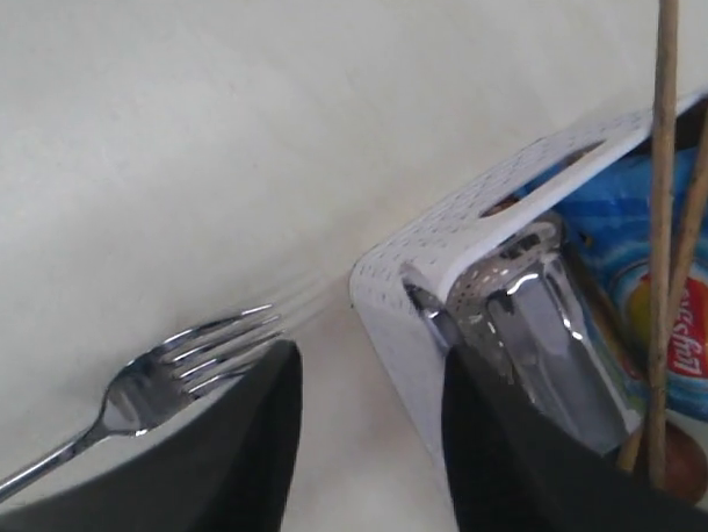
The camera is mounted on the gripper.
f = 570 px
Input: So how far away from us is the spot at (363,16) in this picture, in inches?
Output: The camera is 8.9 inches from the spot at (363,16).
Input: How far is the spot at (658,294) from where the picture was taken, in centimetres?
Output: The depth is 19.9 centimetres.
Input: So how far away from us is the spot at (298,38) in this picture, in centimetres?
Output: Maybe 21.6 centimetres.
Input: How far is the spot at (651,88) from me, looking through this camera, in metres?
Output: About 0.286 metres.
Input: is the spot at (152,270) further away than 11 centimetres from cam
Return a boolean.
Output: True
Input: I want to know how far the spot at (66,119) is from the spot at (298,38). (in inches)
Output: Roughly 3.4 inches.
